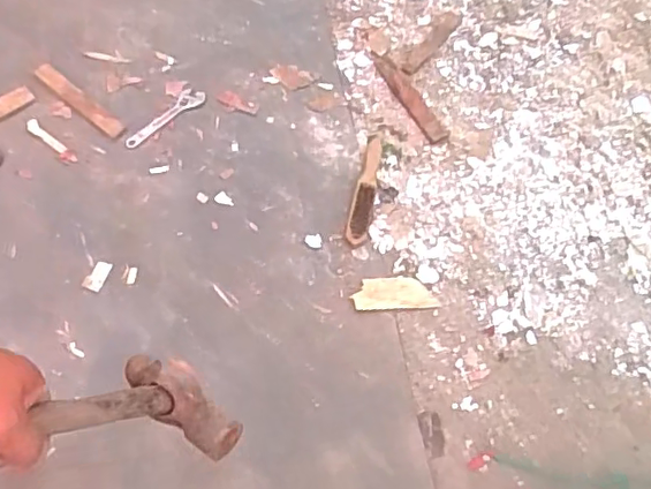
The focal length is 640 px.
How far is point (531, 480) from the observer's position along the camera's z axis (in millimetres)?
1020

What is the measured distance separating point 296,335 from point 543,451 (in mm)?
449

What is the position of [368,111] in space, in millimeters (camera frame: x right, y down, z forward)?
(89, -279, 1350)

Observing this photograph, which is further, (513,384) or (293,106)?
(293,106)

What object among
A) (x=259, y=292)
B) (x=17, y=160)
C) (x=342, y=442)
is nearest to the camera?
(x=342, y=442)

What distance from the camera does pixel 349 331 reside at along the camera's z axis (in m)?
1.131

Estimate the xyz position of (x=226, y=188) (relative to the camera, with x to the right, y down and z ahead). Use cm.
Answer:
(-19.3, -10.9, 125.9)

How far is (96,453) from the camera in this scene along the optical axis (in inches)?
40.67

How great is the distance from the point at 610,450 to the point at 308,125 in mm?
812

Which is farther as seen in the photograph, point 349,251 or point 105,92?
point 105,92

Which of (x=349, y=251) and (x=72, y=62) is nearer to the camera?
(x=349, y=251)

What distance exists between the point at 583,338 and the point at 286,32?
86.9cm

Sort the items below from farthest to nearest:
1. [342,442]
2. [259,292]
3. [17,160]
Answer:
[17,160] > [259,292] > [342,442]

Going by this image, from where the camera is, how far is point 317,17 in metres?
1.428

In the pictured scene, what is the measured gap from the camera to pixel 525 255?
3.979ft

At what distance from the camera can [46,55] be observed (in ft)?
4.632

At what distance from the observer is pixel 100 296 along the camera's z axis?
45.78 inches

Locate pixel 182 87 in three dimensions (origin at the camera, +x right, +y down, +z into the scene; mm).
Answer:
(-300, -331, 1356)

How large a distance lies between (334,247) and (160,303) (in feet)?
1.076

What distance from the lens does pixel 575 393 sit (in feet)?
3.592

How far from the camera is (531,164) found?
129.7cm

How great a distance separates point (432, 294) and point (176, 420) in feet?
2.319

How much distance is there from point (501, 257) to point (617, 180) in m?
0.296
